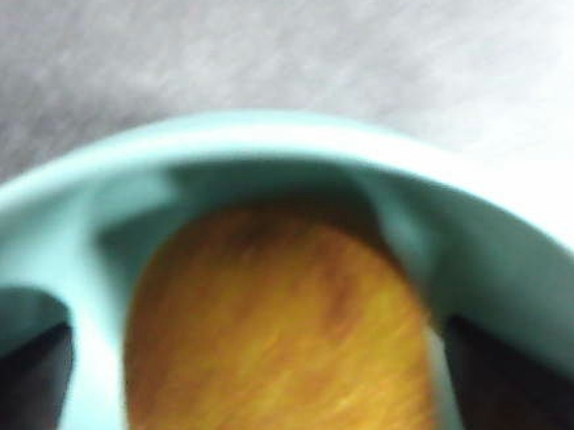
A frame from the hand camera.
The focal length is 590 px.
[request] how far up or down should you move the gripper, in its own frame, to line up on the mint-teal bowl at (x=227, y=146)? Roughly is fine. Tell me briefly.
[reply] 51 mm up relative to the gripper axis.
[request] how far left-right is the mint-teal bowl relative to the hand
Roughly is fine. Tell me briefly.
[reply] My estimate is 5 mm left.
[request] How far is the fingertip position from the orange-brown fruit? Roughly is fine. Tell me briefly.
[reply] Around 33 mm to the orange-brown fruit.
